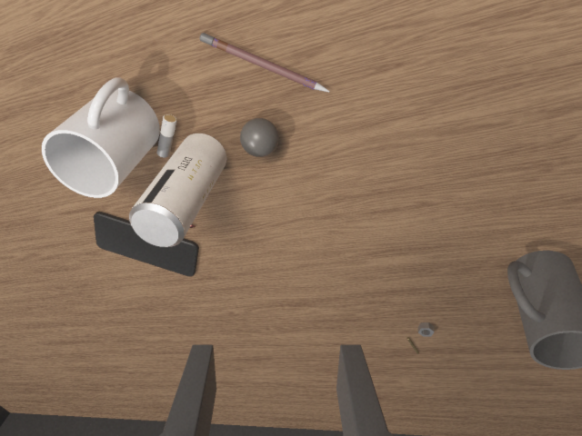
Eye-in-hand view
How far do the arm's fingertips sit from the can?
about 0.267 metres
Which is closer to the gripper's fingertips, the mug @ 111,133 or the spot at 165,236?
the spot at 165,236
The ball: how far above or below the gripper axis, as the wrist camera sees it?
up by 0.008 metres
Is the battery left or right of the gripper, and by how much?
left by 0.123 metres
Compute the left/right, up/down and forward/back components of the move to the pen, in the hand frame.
left by 0.015 metres, up by 0.077 metres, forward by 0.303 metres
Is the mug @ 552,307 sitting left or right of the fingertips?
right
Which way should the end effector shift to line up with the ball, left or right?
left
